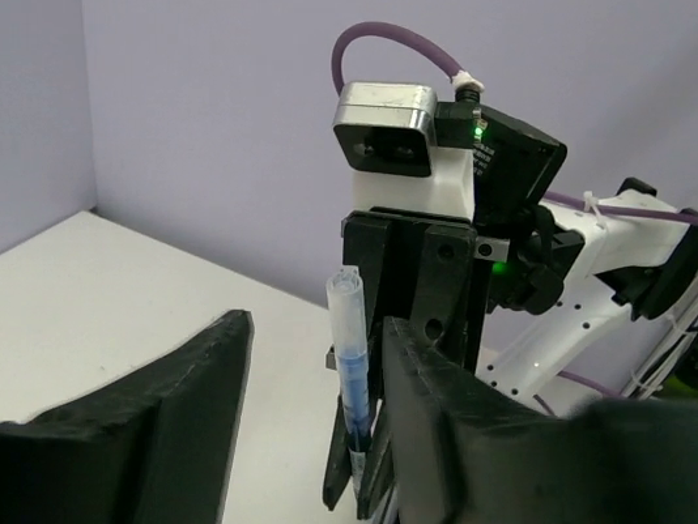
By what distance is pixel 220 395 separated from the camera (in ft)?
0.383

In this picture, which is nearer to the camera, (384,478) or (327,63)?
(384,478)

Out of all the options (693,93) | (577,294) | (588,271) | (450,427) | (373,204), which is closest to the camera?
(450,427)

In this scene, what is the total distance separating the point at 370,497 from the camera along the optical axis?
198 mm

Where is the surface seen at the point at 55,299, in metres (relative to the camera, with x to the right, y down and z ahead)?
(-0.442, 0.057, 0.756)

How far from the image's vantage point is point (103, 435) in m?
0.060

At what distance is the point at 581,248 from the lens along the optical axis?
372 millimetres

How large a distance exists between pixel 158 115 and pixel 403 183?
2.379ft

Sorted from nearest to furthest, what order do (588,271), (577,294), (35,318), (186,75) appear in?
(588,271)
(577,294)
(35,318)
(186,75)

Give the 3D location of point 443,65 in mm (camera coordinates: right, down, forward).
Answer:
(44, -90, 238)

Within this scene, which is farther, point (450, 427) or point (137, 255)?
point (137, 255)

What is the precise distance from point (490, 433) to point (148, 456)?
4.8cm

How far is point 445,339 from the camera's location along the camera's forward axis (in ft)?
0.755

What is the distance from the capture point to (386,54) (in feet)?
2.238

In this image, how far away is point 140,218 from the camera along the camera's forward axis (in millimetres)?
976

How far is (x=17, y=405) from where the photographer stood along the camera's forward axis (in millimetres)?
601

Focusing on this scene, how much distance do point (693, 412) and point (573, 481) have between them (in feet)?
0.035

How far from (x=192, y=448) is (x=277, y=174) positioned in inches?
29.80

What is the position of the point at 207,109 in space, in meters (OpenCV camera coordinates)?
(-0.225, -0.243, 0.810)

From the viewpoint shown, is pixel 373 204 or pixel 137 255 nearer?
pixel 373 204

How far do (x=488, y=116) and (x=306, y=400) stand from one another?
0.521 m

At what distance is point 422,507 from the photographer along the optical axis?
0.085 m

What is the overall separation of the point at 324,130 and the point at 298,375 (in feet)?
1.189
